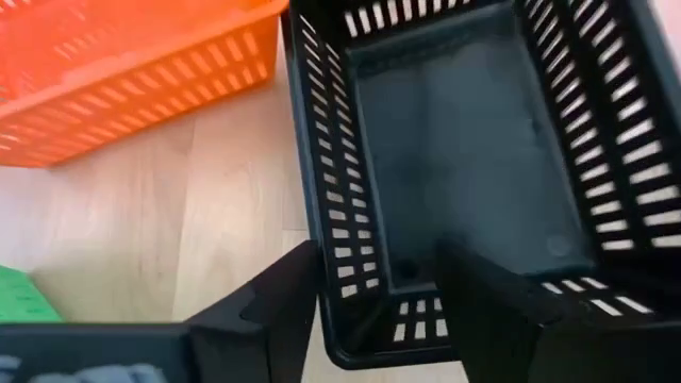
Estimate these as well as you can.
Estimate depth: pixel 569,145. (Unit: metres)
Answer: 0.141 metres
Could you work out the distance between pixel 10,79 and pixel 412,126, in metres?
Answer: 0.207 metres
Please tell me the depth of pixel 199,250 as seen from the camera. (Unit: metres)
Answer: 0.158 metres
